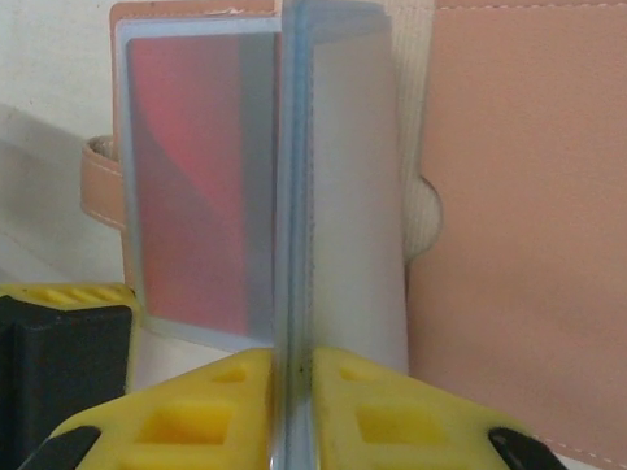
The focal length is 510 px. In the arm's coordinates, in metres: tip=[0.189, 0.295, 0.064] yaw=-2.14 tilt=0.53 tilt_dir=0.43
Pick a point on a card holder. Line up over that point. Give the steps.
Card holder: pixel (536, 217)
Going straight down, the gripper lands at: (294, 373)
Offset right in the image: about 0.038 m
Offset up in the image: about 0.024 m
Image right, in the arm's axes = (cos(yaw), sin(yaw)) = (cos(-2.14), sin(-2.14)) = (-0.539, -0.842)
Image up, in the arm's axes = (-sin(yaw), cos(yaw)) = (0.842, -0.539)
Move = offset right * image right + offset up * image up = 0.038 * (-0.539, -0.842) + 0.024 * (0.842, -0.539) = (0.000, -0.045) m
Goal = tip + move = (0.189, 0.295) + (0.000, -0.045) = (0.189, 0.250) m
Length of the move = sqrt(0.000^2 + (-0.045)^2) = 0.045 m
Lined up to begin with (within 0.02 m)? 0.045 >= 0.02, so no
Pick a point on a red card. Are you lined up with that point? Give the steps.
Red card: pixel (192, 192)
Going straight down, the gripper lands at: (294, 373)
Offset right in the image: about -0.050 m
Offset up in the image: about 0.023 m
Image right, in the arm's axes = (cos(yaw), sin(yaw)) = (cos(-2.14), sin(-2.14)) = (-0.539, -0.842)
Image up, in the arm's axes = (-sin(yaw), cos(yaw)) = (0.842, -0.539)
Move = offset right * image right + offset up * image up = -0.050 * (-0.539, -0.842) + 0.023 * (0.842, -0.539) = (0.046, 0.030) m
Goal = tip + move = (0.189, 0.295) + (0.046, 0.030) = (0.235, 0.325) m
Length of the move = sqrt(0.046^2 + 0.030^2) = 0.055 m
Lined up (within 0.02 m)? 0.055 >= 0.02, so no
